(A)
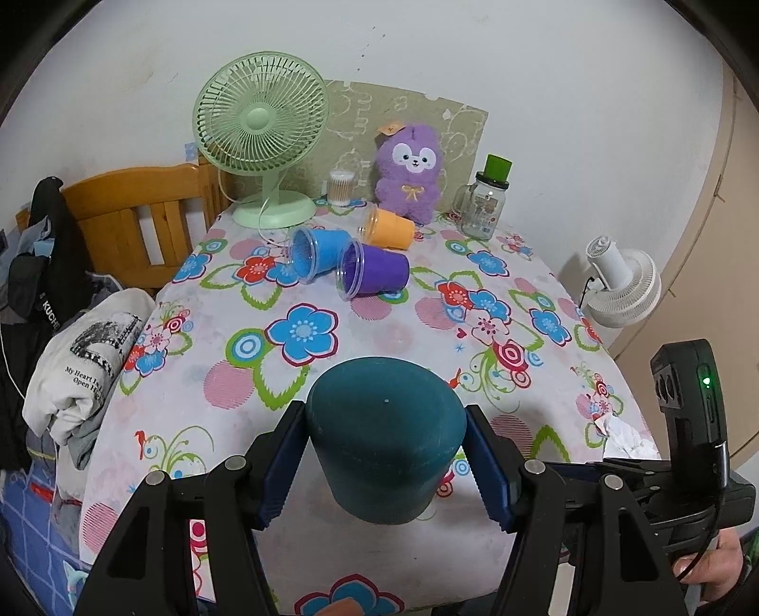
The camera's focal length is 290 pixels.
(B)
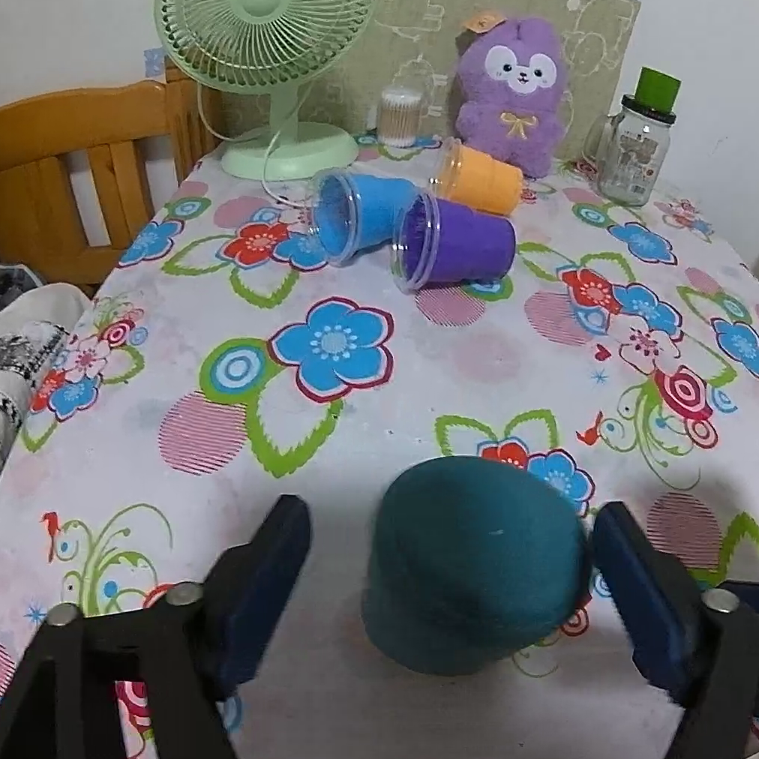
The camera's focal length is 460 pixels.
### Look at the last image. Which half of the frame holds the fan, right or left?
Left.

